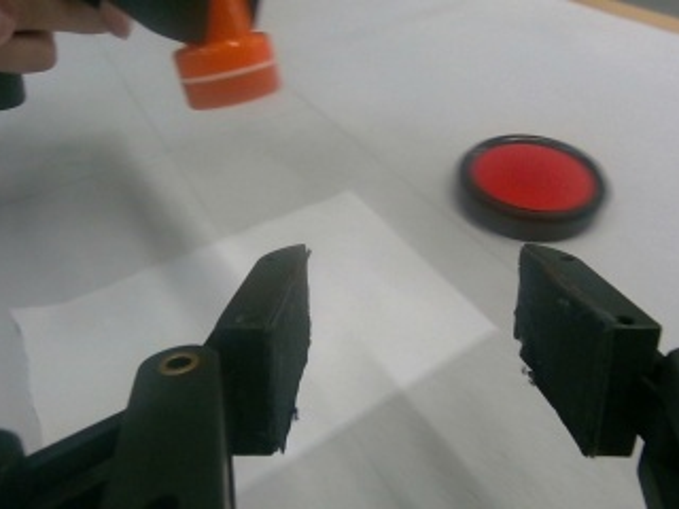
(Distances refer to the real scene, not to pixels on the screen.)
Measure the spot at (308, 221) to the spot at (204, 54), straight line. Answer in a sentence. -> The distance separating the spot at (308, 221) and the spot at (204, 54) is roughly 10.7cm.
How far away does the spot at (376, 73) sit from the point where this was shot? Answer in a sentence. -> The spot at (376, 73) has a depth from the camera of 32.2cm.
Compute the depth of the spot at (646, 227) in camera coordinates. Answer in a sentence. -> The distance between the lens and the spot at (646, 227) is 19.7cm.
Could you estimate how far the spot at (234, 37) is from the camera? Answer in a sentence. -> In this image, the depth of the spot at (234, 37) is roughly 11.7cm.
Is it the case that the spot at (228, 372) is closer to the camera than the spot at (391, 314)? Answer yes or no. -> yes
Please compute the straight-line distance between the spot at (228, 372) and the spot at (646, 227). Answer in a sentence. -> The direct distance between the spot at (228, 372) and the spot at (646, 227) works out to 20.1cm.
